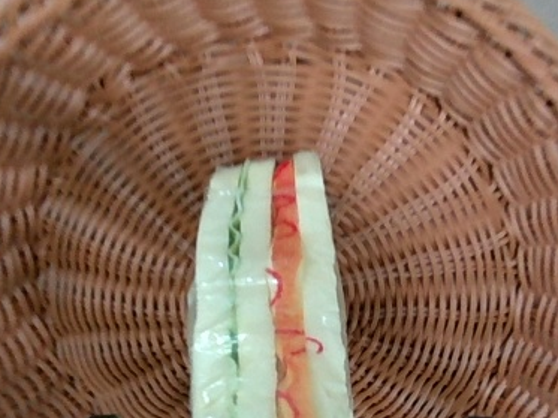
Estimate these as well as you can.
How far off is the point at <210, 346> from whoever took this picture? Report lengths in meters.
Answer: 0.188 m.
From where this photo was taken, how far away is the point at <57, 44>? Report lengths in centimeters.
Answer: 22.7 cm.
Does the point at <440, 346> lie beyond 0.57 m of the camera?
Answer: Nope.
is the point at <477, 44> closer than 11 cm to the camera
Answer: Nope.
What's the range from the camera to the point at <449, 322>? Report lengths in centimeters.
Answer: 25.6 cm.
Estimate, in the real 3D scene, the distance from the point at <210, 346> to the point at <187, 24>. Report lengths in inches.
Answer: 5.0 in.
